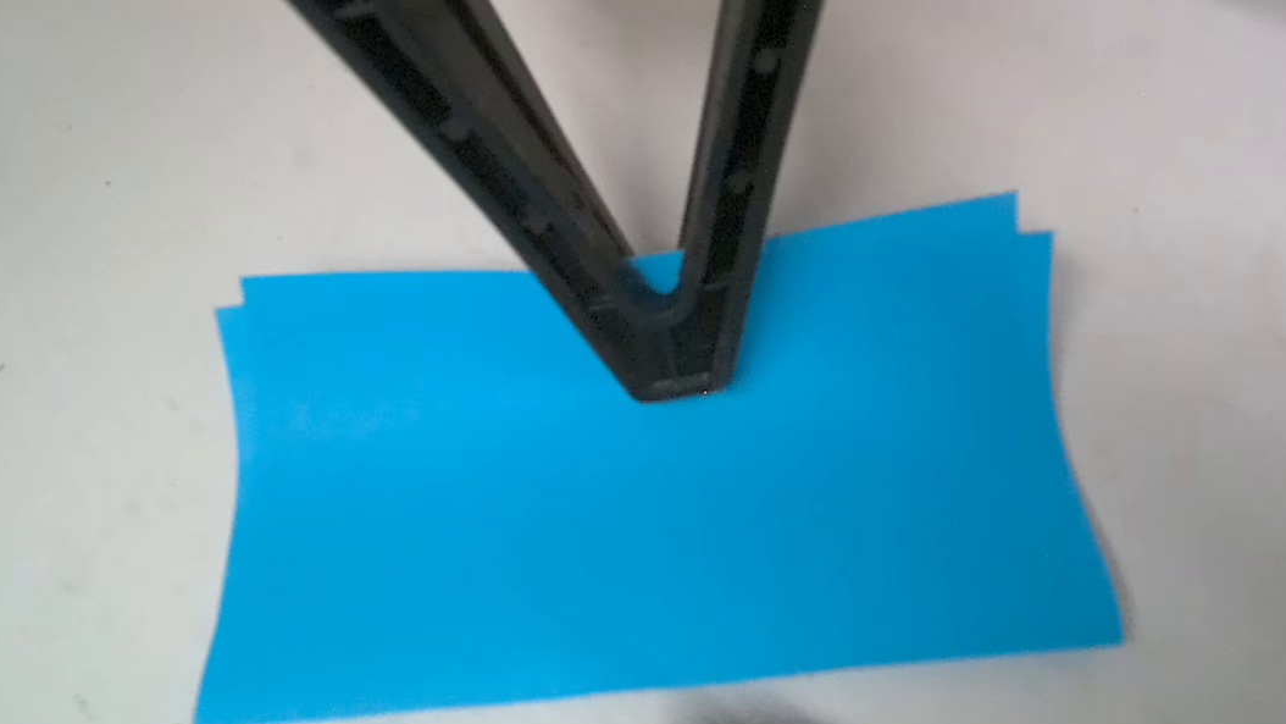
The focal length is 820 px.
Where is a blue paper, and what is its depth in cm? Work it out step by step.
Position in the image: (499, 532)
Opposite edges: (238, 500), (1054, 420)
Apparent size = sqrt((1054 - 238)^2 + (500 - 420)^2) = 820 px
Actual size ≈ 12.2 cm
Depth = focal length * actual size / apparent size = 820 * 12.2 / 820 = 12.2 cm
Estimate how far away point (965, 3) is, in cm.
16.4
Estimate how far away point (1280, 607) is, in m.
0.108
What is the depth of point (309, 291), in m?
0.131
